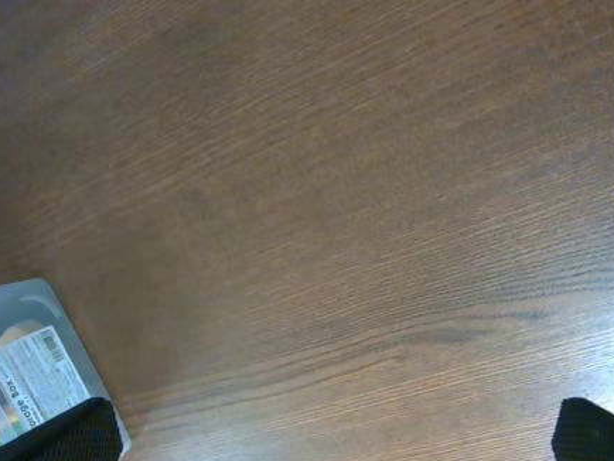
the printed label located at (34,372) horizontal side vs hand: left
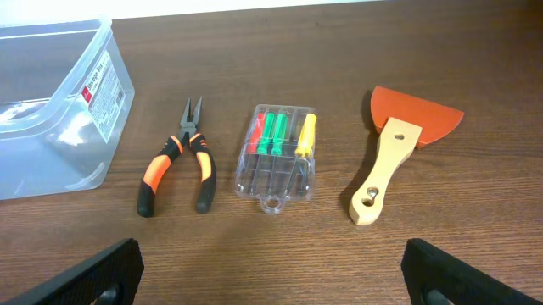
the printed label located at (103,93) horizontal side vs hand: left
